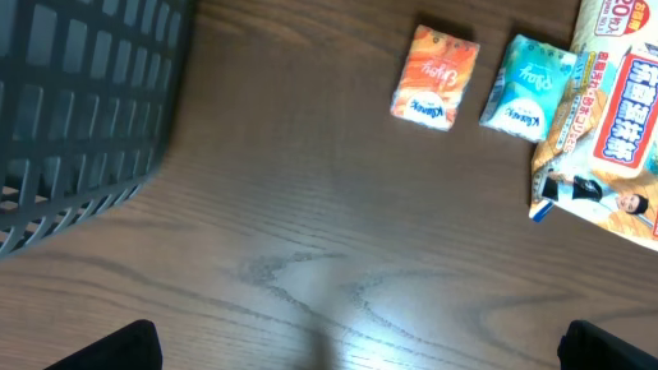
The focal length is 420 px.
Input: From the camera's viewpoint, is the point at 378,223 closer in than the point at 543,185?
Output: no
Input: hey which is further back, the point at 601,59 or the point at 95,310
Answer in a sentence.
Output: It would be the point at 95,310.
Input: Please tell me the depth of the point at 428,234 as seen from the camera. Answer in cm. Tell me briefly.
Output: 37.4 centimeters, roughly.
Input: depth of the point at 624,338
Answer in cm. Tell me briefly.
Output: Looks like 36.1 centimeters.
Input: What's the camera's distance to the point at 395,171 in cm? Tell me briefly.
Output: 37.1 centimeters, roughly.
